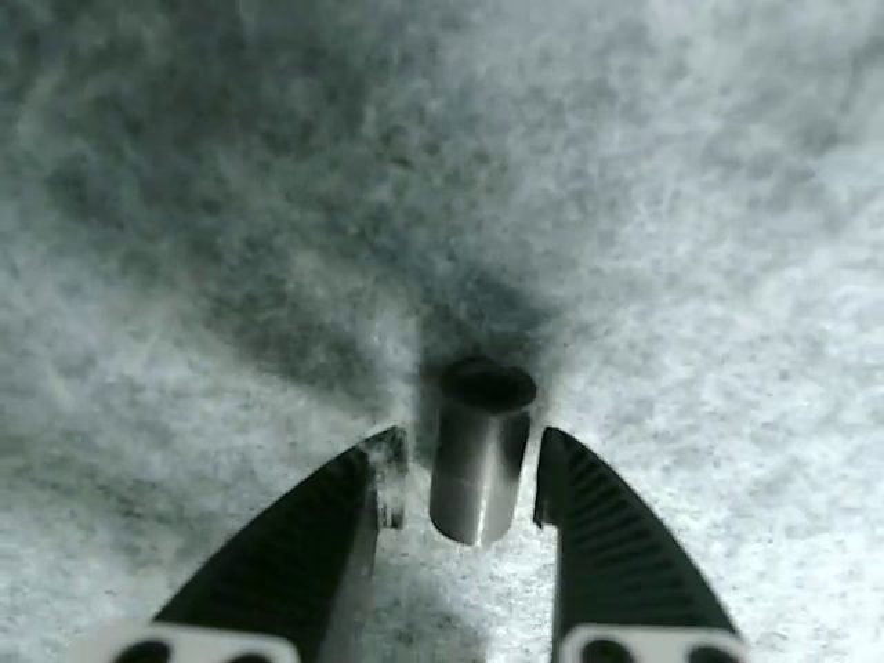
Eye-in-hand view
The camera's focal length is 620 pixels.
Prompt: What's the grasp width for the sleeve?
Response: The physical width of the sleeve comes out to 1.5 cm.

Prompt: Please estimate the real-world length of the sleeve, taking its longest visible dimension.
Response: Physically, the sleeve is about 3.5 cm in length.

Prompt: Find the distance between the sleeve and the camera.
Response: The sleeve sits 10.8 cm from the camera.

